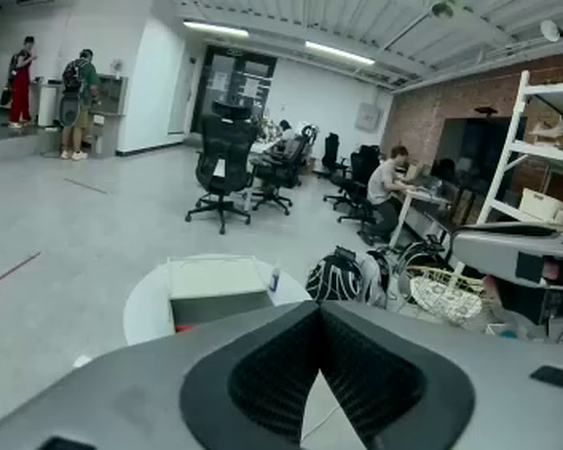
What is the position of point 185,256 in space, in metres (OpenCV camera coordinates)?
(-0.713, 0.242, 1.786)

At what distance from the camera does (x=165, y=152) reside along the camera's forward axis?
4.174 metres

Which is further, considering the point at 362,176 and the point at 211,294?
the point at 362,176

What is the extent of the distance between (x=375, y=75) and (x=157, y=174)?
4240 mm

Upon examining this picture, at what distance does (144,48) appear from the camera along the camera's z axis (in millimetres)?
2797

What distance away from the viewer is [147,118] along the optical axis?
3.641 metres

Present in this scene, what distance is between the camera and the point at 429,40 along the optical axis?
227.4 centimetres

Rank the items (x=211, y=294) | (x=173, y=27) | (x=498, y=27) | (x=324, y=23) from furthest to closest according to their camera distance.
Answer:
(x=173, y=27) → (x=324, y=23) → (x=498, y=27) → (x=211, y=294)

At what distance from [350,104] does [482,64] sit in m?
2.672

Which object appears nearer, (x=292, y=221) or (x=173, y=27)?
(x=292, y=221)

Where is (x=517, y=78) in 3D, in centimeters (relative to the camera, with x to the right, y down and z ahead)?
(232.6, -137.1, 143.1)

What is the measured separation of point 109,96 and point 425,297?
14.243ft

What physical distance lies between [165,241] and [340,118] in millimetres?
3928

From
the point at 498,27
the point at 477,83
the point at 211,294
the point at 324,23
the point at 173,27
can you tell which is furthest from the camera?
the point at 173,27

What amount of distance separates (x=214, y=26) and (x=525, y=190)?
13.915 ft

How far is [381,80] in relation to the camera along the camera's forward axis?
3900 mm

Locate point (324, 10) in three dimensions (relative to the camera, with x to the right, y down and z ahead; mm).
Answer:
(507, -2846, 2409)

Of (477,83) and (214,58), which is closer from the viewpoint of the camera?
(477,83)

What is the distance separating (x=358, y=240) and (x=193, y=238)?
1.740 meters

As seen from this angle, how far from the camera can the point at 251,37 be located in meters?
3.610

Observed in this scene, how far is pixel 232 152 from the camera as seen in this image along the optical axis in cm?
198.5

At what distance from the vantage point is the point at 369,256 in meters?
1.590

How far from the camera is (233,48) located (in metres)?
4.164
